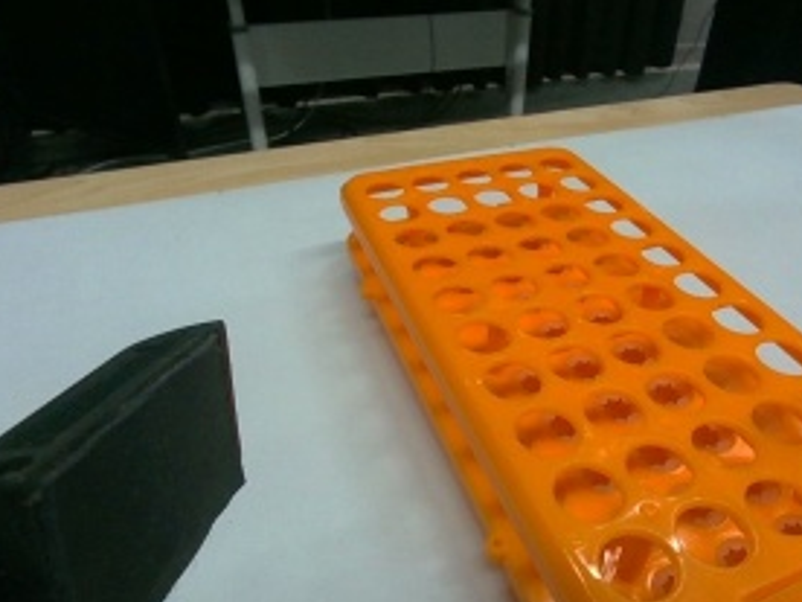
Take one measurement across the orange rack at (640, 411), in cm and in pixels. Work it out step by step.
True size: about 12.6 cm
Edge pixels: (455, 462), (769, 311)
Apparent size = sqrt((769 - 455)^2 + (462 - 311)^2) = 348 px
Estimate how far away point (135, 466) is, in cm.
6.6
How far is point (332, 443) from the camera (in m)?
0.23
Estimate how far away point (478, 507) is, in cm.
19.5
